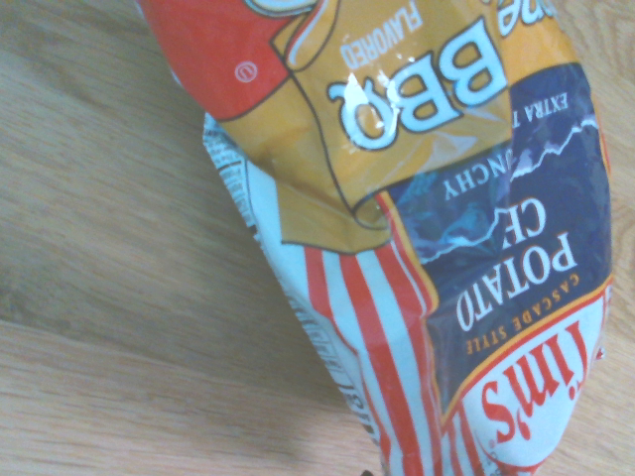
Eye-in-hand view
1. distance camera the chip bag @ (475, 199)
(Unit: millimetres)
roughly 132 mm
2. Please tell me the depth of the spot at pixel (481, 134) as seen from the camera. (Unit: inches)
roughly 5.1 in
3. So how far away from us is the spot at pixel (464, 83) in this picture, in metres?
roughly 0.128 m
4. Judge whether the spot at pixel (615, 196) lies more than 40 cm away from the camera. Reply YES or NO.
NO
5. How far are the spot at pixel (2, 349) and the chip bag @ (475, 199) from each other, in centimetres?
roughly 10.6 cm
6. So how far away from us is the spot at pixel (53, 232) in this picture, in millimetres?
roughly 134 mm
